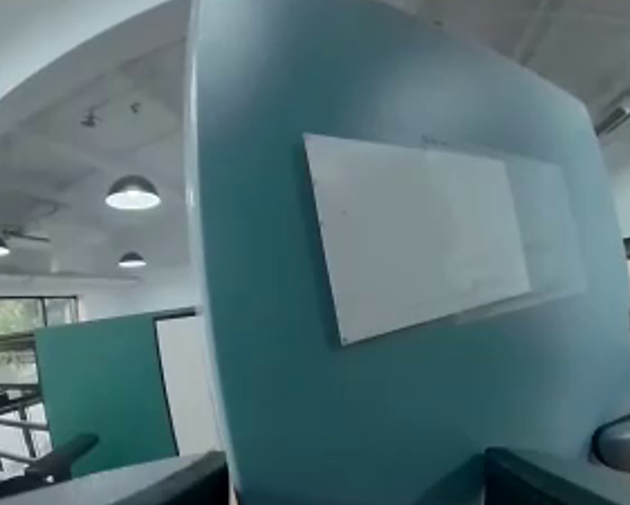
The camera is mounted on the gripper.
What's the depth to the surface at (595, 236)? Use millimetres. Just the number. 143
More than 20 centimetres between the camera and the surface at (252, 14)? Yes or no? no
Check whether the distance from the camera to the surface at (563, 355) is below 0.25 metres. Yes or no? yes
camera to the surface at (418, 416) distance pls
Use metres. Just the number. 0.095
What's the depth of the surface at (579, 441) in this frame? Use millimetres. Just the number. 109
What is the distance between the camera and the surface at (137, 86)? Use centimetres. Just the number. 311.4
